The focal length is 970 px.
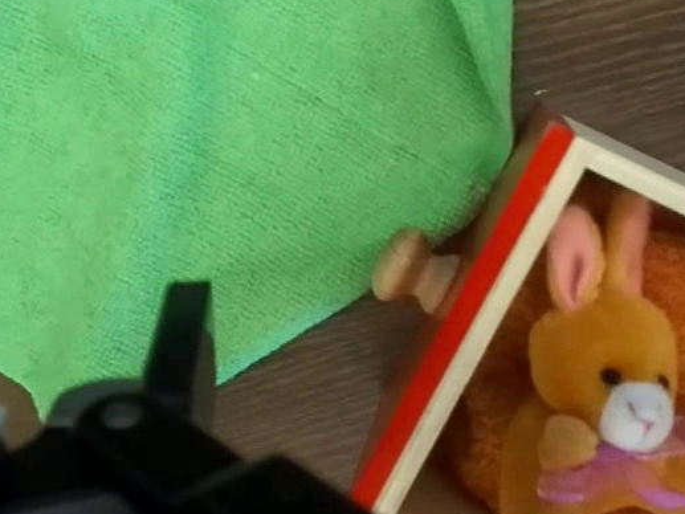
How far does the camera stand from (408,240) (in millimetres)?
290

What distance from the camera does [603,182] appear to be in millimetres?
267

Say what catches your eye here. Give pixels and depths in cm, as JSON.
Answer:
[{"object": "round knob", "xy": [412, 269], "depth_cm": 29.0}, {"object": "pink bow", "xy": [592, 482], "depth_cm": 24.8}]

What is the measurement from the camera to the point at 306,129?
31.4cm

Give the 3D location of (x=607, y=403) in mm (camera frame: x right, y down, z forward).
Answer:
(67, 37, 251)

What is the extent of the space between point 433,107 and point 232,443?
139mm

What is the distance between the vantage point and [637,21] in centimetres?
30.0

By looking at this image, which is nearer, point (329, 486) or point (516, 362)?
point (329, 486)

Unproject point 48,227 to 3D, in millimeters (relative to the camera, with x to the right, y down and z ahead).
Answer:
(-102, -10, 334)

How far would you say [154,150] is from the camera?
0.31 meters

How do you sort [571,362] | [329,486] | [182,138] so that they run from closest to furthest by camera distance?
[329,486], [571,362], [182,138]

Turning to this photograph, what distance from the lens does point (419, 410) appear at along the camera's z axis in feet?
0.86

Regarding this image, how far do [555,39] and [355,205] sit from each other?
3.24 inches

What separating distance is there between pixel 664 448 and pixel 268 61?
164 millimetres

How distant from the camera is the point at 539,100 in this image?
0.31 metres

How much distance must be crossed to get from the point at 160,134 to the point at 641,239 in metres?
0.15

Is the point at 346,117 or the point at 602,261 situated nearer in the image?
the point at 602,261

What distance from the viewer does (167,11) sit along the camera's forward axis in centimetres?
30.1
